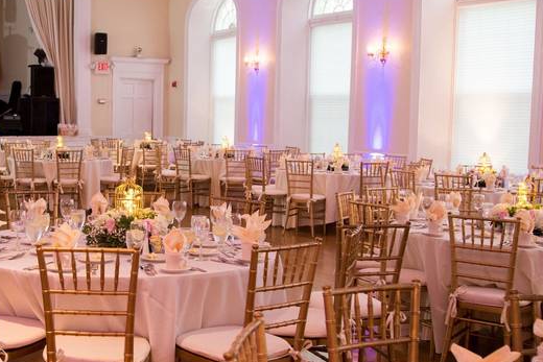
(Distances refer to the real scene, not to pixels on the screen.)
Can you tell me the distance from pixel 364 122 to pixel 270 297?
8.80 metres

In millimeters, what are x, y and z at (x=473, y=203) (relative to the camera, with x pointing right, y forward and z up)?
(1724, 7039, -198)

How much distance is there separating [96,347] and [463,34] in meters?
9.52

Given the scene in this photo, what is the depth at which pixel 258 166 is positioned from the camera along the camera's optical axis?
43.6 feet

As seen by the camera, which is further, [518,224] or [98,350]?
[518,224]

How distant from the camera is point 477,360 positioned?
7.69 ft

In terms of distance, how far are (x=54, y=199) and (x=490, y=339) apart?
7370 millimetres

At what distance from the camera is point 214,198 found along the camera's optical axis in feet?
19.7

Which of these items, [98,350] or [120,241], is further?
[120,241]

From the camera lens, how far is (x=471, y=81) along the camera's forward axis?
11847 millimetres

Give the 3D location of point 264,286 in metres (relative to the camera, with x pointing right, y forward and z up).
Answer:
(-0.04, 3.90, -0.52)

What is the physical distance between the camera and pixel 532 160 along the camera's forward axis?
34.1 ft

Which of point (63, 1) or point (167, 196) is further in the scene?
point (63, 1)

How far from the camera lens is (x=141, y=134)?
17.8m

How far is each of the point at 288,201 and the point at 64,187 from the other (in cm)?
341

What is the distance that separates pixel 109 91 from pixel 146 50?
127 centimetres

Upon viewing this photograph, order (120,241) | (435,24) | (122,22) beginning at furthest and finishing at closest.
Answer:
(122,22) > (435,24) > (120,241)

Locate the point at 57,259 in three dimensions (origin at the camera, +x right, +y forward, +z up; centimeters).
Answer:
(-92, 334, -34)

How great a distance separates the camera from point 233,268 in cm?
406

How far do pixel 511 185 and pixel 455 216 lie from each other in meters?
4.95

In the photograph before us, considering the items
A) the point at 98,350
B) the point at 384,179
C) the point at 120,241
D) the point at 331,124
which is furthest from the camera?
the point at 331,124

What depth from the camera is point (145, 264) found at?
401cm

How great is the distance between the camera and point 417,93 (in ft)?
38.9
